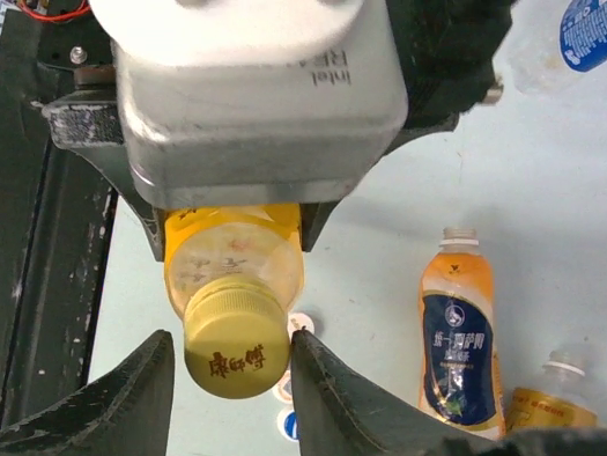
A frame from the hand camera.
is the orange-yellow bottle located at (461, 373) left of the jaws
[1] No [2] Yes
[1]
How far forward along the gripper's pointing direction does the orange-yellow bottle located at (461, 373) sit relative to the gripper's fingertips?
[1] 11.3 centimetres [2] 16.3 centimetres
[1]
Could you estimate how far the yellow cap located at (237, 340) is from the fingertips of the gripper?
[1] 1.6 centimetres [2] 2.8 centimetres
[1]
